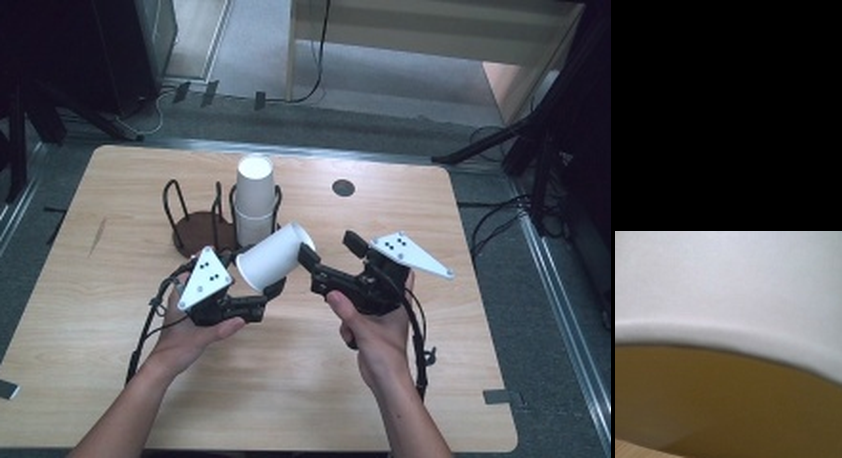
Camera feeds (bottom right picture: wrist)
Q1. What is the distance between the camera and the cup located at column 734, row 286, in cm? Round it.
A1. 6 centimeters

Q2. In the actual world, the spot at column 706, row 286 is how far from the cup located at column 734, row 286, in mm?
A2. 4 millimeters

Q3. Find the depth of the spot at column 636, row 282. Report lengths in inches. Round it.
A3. 2 inches

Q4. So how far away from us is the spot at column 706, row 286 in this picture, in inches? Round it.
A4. 2 inches

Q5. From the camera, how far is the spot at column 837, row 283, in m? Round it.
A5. 0.07 meters

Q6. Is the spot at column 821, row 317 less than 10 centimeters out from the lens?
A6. Yes

